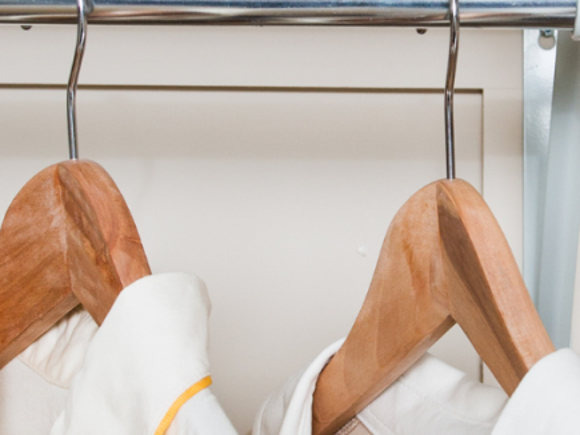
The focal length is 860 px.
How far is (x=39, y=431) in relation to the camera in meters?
0.48

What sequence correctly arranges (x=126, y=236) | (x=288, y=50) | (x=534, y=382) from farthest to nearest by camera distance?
(x=288, y=50), (x=126, y=236), (x=534, y=382)

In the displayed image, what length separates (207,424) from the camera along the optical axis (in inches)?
13.2

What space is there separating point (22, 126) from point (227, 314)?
195 millimetres

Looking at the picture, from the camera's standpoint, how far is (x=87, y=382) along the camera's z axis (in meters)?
0.38

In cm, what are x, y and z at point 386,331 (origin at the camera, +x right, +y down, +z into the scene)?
(5, 6, 41)

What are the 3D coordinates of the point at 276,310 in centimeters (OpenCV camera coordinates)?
(-1, 7, 63)

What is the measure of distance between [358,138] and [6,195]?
0.82 ft

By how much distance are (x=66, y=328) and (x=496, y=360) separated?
23 centimetres

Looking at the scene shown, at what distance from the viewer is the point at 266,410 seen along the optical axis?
492 mm

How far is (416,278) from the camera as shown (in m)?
0.39

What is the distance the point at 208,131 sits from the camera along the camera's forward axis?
63cm

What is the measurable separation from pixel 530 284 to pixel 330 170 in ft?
0.55

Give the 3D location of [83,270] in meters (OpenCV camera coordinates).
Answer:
(-0.09, 0.02, 0.42)

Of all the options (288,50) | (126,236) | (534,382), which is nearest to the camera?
(534,382)

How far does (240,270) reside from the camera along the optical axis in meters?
0.63

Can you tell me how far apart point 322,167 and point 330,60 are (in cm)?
8

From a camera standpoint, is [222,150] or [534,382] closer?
[534,382]

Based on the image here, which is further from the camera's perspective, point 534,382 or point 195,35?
point 195,35

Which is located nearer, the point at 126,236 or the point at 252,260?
the point at 126,236

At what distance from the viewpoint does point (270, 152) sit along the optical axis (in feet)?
2.04

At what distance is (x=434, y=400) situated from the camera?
44 centimetres

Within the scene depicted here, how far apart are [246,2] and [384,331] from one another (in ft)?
0.55
